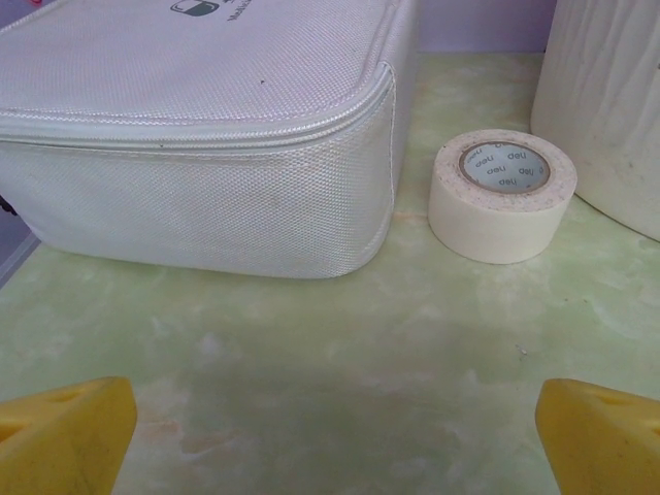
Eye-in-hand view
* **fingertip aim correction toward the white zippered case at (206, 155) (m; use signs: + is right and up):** (-0.050, +0.028)
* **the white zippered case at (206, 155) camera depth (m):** 0.155
